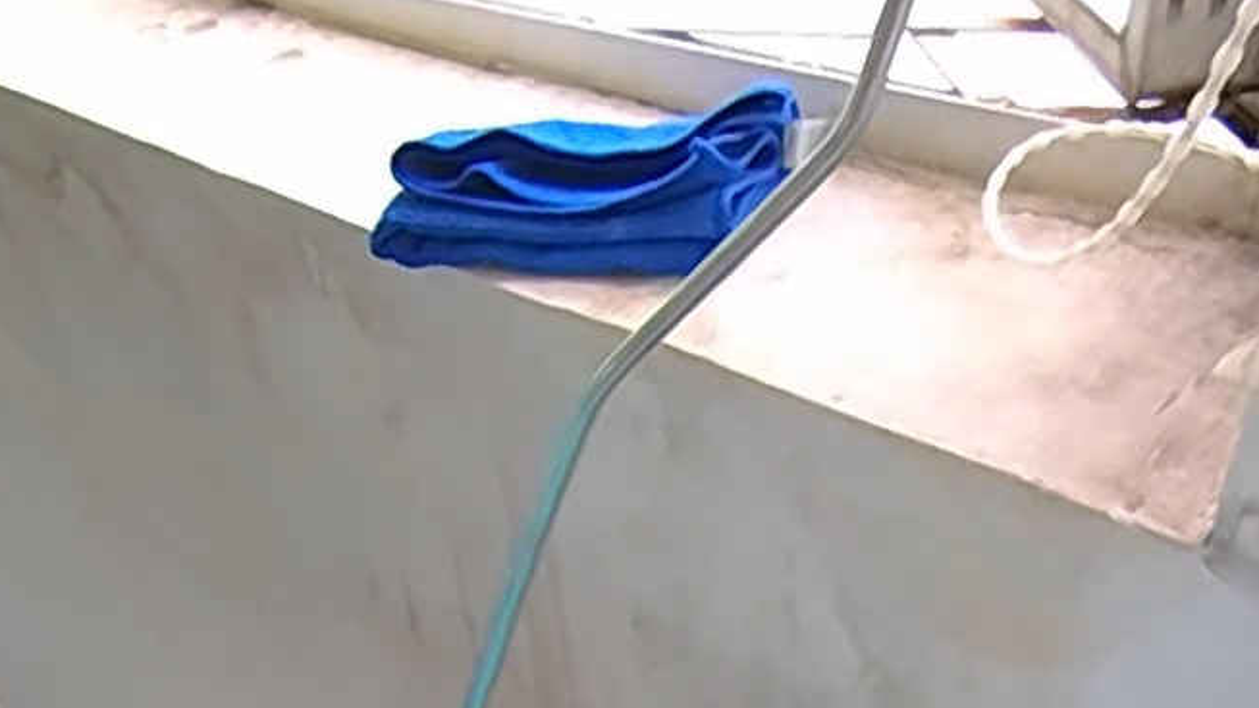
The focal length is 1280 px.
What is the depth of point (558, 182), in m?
0.44
